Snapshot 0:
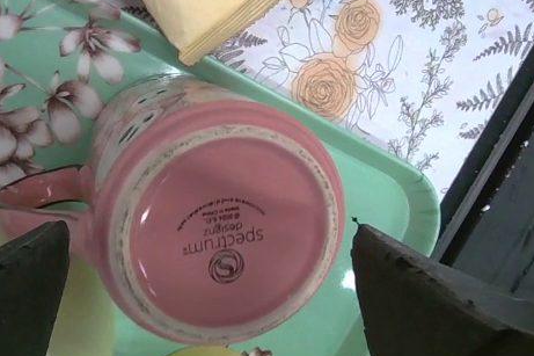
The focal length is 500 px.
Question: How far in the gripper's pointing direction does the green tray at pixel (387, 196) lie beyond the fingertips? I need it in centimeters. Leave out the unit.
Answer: 10.6

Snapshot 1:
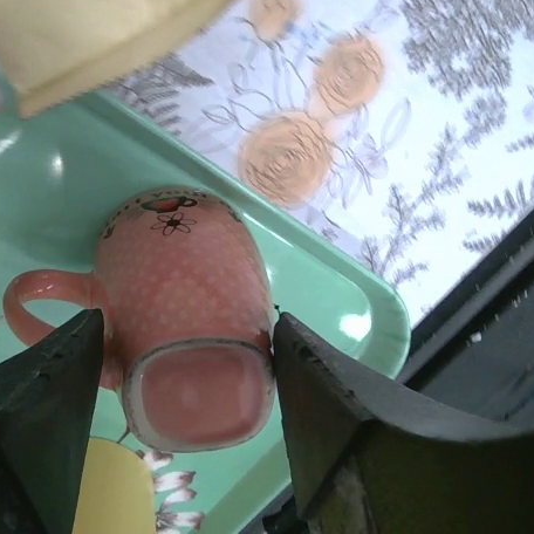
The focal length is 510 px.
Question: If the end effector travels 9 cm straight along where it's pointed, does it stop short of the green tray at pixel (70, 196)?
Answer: No

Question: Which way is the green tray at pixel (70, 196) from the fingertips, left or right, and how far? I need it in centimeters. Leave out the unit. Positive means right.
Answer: -4.8

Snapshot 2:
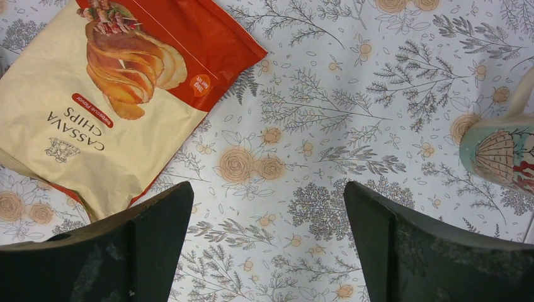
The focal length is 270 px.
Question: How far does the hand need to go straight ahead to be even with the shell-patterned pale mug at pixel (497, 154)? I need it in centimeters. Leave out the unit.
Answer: 8.8

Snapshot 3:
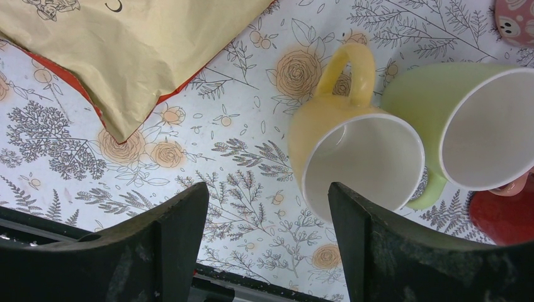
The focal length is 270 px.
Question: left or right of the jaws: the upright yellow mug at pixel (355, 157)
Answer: right

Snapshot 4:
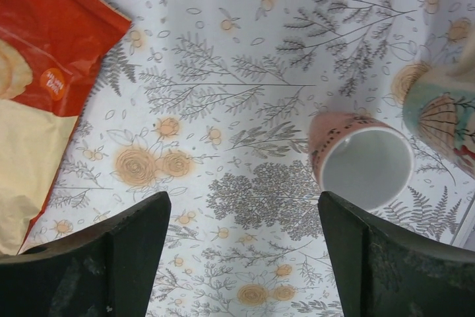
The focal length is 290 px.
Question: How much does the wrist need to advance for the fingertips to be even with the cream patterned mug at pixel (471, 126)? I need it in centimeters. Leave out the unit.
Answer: 5.5

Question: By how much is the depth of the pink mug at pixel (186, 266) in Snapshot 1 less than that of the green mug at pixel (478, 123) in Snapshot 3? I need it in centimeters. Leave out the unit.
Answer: 7.2

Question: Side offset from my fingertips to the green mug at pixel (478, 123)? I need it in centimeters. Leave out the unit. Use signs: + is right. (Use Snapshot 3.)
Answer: 17.1

